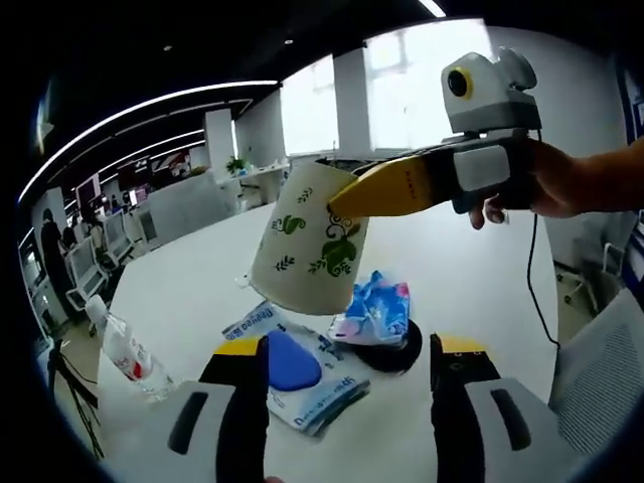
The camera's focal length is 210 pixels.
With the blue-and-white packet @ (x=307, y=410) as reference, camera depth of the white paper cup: closer.
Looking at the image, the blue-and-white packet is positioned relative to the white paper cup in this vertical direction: down.
